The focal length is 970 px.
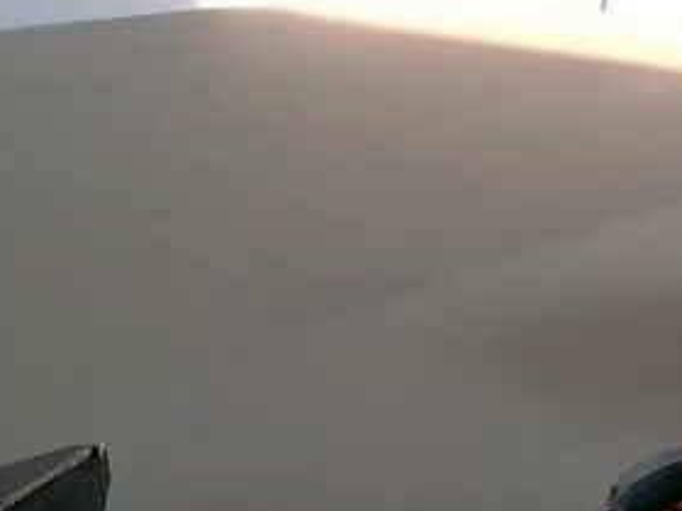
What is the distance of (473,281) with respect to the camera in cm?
29.2

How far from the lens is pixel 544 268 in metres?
0.304

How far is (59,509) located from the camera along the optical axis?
0.275 ft

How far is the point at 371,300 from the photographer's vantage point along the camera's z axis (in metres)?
0.274

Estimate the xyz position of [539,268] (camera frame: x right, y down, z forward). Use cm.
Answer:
(6.2, 0.5, 30.4)

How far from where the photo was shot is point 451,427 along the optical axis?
0.719ft

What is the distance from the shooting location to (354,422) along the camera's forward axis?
0.718 ft

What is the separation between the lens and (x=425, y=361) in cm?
24.4

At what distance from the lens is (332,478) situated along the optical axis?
0.200m

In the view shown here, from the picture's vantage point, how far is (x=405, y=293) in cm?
28.1

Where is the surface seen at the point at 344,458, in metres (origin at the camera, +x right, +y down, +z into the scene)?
(0.001, 0.045, 0.206)

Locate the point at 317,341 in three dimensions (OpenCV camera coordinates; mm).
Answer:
(-6, 23, 249)
